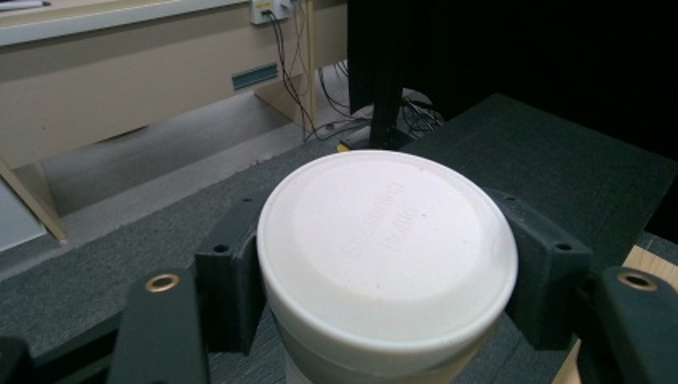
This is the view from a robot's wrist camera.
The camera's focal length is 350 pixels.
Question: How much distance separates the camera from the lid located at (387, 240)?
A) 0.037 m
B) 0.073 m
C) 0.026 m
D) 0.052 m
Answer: B

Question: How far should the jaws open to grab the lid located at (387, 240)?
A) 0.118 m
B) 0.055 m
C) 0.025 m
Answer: B

